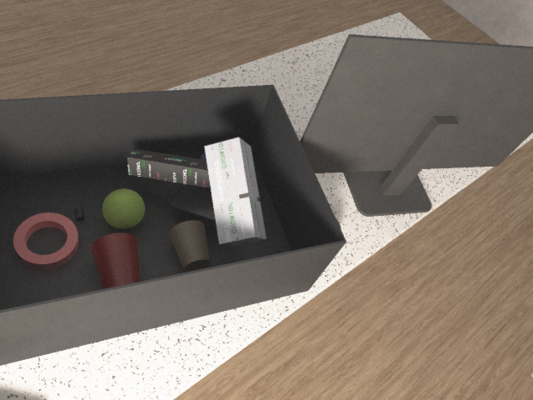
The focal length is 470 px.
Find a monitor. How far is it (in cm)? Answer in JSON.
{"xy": [415, 113], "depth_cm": 100.1}
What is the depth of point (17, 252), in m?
0.890
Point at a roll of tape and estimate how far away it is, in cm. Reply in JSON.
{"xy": [42, 223], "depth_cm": 94.2}
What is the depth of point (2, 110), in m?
0.854
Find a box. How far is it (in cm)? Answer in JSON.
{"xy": [168, 167], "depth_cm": 97.3}
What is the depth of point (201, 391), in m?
1.675
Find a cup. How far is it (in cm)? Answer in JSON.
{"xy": [191, 244], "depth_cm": 93.9}
